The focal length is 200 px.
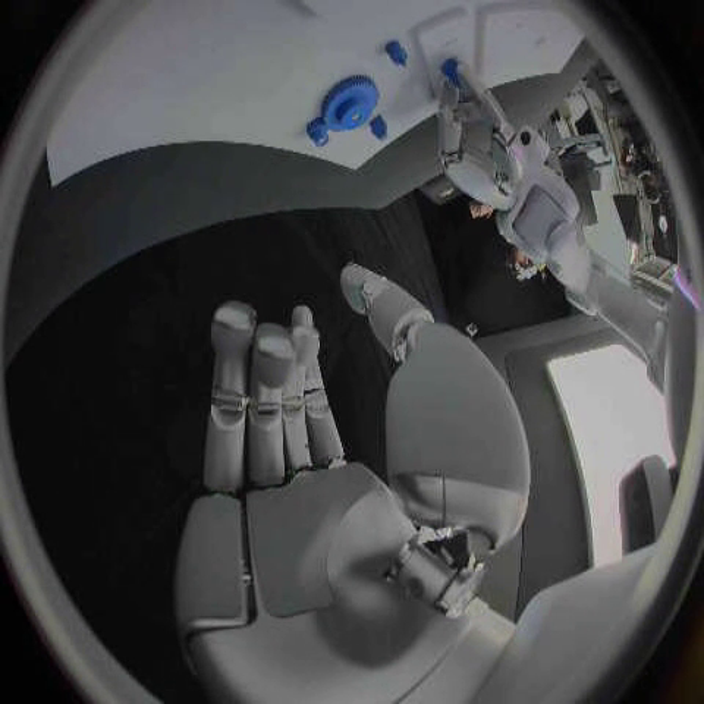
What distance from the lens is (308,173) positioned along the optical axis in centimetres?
26.2

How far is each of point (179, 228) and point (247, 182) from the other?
0.101 m

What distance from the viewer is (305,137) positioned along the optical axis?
17.1 centimetres

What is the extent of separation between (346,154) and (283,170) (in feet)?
0.325

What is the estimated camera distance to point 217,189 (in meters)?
0.175

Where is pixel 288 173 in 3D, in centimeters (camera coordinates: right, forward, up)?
(-8.3, 23.3, 20.4)

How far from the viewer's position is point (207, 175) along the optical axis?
0.143 m

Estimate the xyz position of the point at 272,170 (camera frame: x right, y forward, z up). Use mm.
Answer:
(-97, 207, 189)

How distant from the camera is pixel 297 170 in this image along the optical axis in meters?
0.238

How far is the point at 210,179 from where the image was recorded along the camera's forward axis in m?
0.152

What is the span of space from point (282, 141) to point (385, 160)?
0.849 feet

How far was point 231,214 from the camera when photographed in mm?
243

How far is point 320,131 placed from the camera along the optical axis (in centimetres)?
15.3

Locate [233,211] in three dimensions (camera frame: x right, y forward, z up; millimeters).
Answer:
(-170, 242, 169)

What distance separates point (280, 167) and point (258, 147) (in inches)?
2.42

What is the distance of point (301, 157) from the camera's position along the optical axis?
8.33 inches
